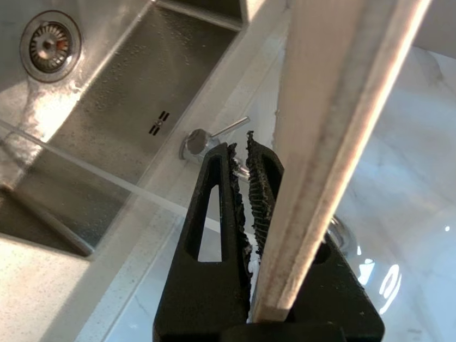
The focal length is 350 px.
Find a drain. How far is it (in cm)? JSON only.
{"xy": [49, 41], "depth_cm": 56.7}
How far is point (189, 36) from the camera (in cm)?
68.3
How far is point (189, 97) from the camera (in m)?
0.64
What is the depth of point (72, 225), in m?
0.58
